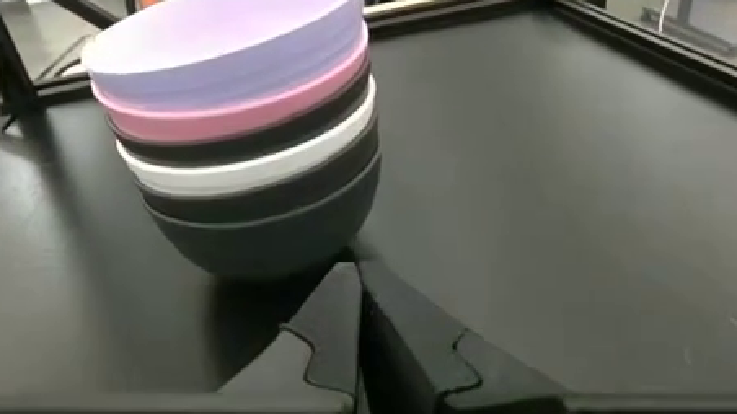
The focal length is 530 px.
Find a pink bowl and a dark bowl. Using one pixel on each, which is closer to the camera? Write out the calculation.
Pink bowl: pixel (212, 124), depth ≈ 23.6 cm
Dark bowl: pixel (263, 248), depth ≈ 27.7 cm
Compare the depths: 23.6 < 27.7
Closer: pink bowl
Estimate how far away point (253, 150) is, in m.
0.25
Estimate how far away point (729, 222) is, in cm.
31.9
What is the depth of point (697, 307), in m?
0.27
